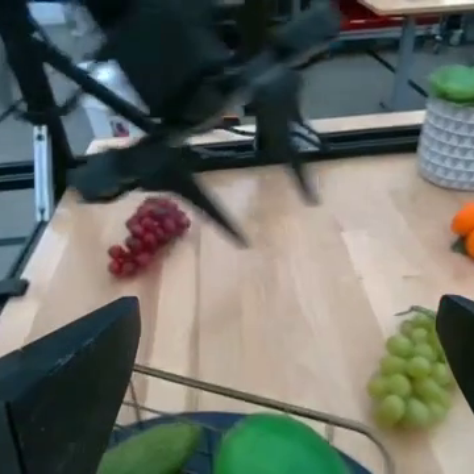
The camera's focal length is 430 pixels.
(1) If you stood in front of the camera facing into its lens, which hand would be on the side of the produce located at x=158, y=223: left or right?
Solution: right
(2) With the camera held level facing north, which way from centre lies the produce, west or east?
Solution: west
